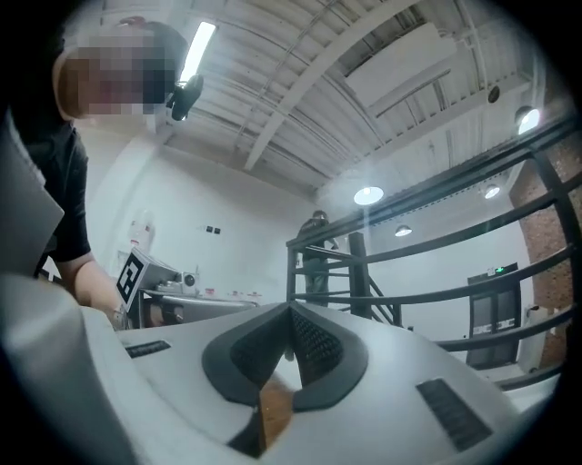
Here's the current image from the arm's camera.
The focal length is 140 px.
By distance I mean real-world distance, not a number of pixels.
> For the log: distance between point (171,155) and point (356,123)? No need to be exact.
approximately 3.5 m
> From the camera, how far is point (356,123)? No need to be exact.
approximately 1.9 m
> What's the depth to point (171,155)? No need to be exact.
approximately 2.0 m
